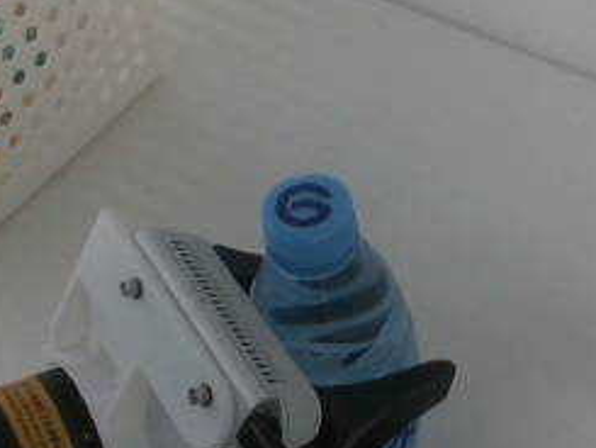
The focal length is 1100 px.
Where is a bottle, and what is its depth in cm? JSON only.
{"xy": [324, 286], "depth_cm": 36.9}
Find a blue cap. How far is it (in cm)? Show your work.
Pixel: (310, 205)
Opposite edges: (300, 176), (319, 273)
Size in pixels = √((319 − 300)² + (273 − 176)²) = 99 px
Actual size ≈ 3.2 cm
Depth = focal length × actual size ÷ size in pixels = 1100 × 3.2 ÷ 99 = 35.6 cm
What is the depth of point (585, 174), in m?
0.576
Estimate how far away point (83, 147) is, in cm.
61.7
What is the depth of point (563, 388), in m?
0.503
